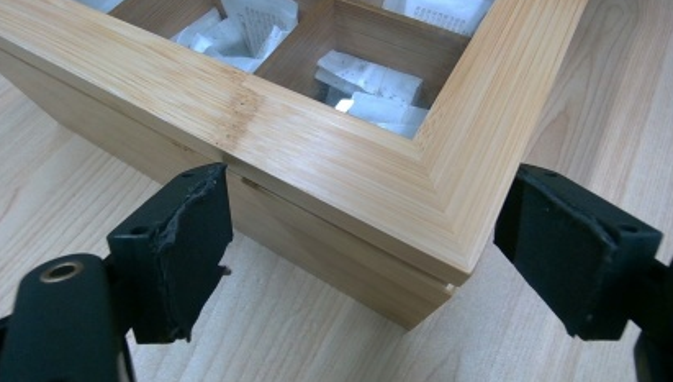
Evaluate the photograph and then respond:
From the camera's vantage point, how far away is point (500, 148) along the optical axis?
0.08m

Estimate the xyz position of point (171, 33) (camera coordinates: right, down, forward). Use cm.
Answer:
(-7.3, -7.0, 15.7)

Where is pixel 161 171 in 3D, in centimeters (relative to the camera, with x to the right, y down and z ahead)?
(-7.9, -0.9, 16.0)

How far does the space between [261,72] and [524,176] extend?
8.4 centimetres

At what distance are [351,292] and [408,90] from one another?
8.4cm

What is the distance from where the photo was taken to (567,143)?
0.611 ft

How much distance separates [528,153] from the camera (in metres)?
0.18

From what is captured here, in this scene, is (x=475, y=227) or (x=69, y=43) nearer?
(x=475, y=227)

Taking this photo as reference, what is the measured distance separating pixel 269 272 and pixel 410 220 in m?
0.10

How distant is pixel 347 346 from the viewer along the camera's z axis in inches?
5.76

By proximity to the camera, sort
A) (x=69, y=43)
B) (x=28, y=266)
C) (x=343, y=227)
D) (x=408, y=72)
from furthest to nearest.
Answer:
(x=28, y=266) → (x=408, y=72) → (x=69, y=43) → (x=343, y=227)

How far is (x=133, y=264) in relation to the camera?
0.211ft

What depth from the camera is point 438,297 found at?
0.297 feet

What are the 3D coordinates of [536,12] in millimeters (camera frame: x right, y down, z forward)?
(58, -52, 101)

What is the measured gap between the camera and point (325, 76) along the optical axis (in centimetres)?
14.2

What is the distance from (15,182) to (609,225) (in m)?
0.26

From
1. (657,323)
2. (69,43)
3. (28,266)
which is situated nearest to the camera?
(657,323)

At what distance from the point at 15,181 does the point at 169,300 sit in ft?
0.63

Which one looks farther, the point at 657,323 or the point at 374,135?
the point at 374,135

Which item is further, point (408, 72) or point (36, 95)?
point (36, 95)

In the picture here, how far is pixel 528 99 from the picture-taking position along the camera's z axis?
8.6cm

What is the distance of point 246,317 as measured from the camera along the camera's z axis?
6.05 inches
